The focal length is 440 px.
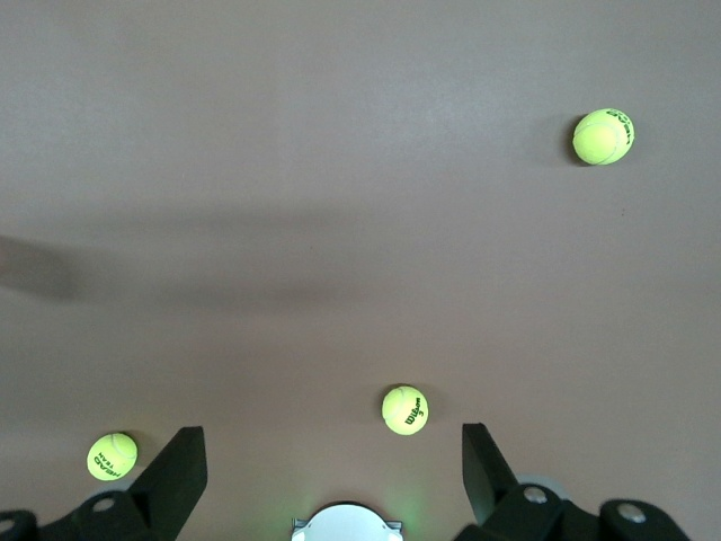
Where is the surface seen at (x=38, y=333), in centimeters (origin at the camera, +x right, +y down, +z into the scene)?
(-49.7, 9.3, 66.1)

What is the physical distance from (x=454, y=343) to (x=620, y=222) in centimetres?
28.5

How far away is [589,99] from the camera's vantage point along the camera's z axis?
55.6 cm

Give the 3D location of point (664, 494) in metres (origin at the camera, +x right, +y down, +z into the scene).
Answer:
(0.499, 0.368, 0.716)

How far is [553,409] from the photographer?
678mm

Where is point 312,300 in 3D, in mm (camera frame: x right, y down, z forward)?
(-74, 41, 639)

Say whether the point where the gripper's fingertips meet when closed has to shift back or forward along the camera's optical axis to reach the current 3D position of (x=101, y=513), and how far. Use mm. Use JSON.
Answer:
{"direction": "back", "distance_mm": 64}

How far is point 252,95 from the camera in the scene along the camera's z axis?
22.23 inches

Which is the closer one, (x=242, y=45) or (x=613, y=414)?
(x=242, y=45)

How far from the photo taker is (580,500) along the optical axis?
0.724 meters

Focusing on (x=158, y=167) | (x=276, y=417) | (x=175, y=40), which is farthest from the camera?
(x=276, y=417)

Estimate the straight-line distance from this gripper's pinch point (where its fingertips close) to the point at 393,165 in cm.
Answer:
47.0

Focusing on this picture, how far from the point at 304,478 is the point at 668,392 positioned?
59.3 cm

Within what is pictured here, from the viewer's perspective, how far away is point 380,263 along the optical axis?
62.2cm

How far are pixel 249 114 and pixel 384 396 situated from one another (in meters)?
0.453

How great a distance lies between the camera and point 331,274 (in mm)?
628

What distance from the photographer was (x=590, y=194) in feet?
1.933

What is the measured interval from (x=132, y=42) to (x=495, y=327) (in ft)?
2.046

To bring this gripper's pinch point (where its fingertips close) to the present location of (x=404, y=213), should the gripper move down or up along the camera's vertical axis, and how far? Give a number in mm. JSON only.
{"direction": "up", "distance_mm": 141}

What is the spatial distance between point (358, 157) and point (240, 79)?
18.1 centimetres

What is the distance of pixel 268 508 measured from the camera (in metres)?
0.742

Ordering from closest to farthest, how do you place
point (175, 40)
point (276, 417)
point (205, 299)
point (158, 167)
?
point (175, 40), point (158, 167), point (205, 299), point (276, 417)

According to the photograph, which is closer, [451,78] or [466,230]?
[451,78]

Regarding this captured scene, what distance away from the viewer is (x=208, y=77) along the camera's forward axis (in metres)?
0.560

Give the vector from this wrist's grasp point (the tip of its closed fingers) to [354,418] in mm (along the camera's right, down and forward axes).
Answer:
(-3, 172, 527)

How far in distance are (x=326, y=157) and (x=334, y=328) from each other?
0.809 ft
